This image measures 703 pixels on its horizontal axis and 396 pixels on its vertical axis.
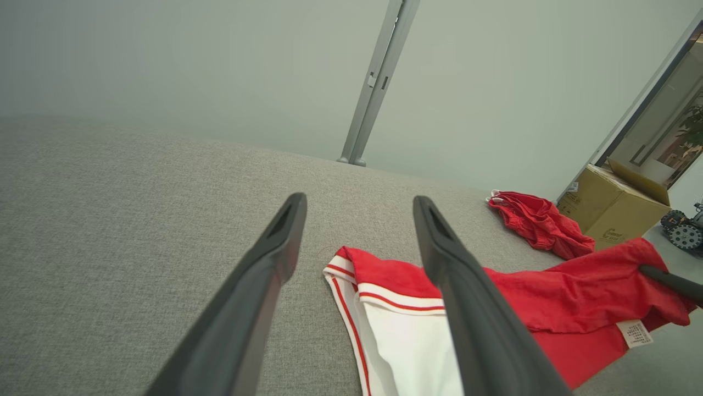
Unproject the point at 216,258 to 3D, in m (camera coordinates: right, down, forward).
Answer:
(-0.123, 0.062, 0.243)

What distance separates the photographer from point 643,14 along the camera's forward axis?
0.78 m

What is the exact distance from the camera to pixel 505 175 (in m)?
1.04

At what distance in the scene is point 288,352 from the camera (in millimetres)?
201

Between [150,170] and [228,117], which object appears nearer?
[150,170]

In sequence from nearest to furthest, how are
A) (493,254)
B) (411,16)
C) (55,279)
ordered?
(55,279), (493,254), (411,16)

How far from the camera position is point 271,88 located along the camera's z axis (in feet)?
2.28

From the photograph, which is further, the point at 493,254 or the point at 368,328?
the point at 493,254

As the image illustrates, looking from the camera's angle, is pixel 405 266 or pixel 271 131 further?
pixel 271 131

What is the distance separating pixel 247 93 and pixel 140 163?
0.43 m

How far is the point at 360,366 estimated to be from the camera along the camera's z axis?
0.21 metres

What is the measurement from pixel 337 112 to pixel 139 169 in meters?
0.55

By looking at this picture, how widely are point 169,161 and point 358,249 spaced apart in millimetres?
264

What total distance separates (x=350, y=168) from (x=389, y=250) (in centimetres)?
20.2

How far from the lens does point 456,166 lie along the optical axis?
0.97m

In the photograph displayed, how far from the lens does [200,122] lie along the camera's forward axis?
69.8 cm

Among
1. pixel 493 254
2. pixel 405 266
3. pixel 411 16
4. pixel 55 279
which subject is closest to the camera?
pixel 55 279

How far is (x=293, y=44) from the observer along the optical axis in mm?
650

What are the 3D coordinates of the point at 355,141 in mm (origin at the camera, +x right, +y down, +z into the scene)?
(12, -153, 840)

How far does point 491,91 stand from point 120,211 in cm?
94.4

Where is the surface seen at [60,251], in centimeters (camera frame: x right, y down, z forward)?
(-23.2, 4.9, 20.1)

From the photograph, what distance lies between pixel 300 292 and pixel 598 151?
1.37 m

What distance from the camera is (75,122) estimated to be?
1.143 feet
